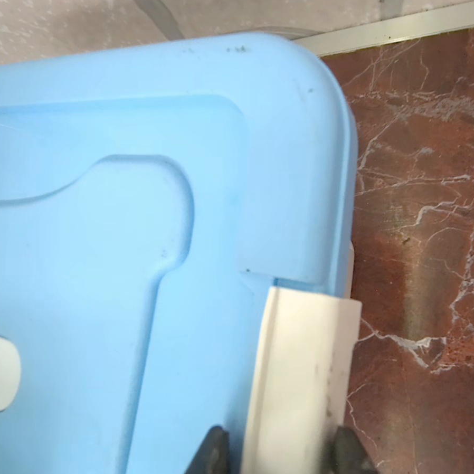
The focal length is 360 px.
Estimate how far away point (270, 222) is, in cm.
10.0
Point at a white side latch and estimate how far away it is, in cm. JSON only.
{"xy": [297, 386], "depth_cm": 8.8}
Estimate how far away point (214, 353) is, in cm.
10.3
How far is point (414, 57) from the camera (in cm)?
27.8
